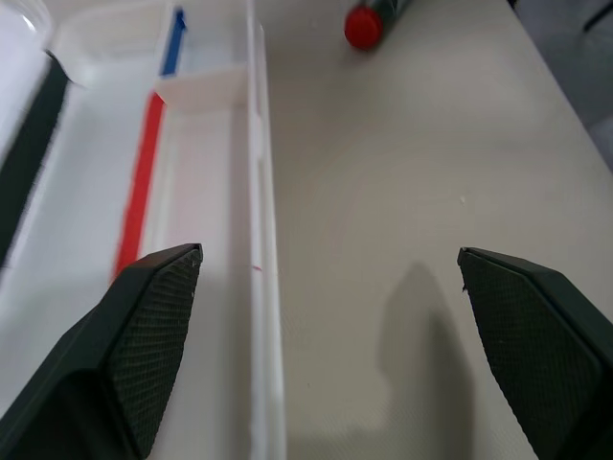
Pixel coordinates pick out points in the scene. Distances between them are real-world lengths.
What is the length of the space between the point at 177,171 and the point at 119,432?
9.7 cm

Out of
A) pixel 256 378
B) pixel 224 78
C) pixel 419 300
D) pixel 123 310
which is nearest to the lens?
pixel 123 310

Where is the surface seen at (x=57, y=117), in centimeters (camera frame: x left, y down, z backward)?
(9.9, -4.6, -14.8)

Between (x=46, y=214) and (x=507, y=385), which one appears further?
(x=46, y=214)

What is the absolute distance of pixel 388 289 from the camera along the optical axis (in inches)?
4.44

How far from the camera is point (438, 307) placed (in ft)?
0.36

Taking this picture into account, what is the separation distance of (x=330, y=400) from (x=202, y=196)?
0.257ft

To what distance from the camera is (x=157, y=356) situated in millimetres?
70

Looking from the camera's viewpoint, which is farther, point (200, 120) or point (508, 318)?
point (200, 120)

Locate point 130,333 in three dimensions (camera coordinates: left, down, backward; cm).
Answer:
(2.8, 1.6, -6.1)

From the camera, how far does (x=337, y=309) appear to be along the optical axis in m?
0.11

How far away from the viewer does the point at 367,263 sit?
0.386ft

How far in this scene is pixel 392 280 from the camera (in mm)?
115

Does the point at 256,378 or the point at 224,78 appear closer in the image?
the point at 256,378

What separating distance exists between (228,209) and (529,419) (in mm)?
100

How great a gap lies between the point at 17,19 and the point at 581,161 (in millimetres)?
222

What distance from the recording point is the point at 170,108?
0.503 feet

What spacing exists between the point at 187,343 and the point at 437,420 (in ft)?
0.22

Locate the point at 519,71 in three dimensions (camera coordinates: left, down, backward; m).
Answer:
(-0.094, -0.071, -0.164)

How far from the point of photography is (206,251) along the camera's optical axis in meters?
0.12

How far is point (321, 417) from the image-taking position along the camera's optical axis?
9.5 cm

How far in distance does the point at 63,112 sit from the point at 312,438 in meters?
0.16

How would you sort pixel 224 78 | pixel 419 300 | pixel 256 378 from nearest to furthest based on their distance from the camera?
pixel 256 378
pixel 419 300
pixel 224 78
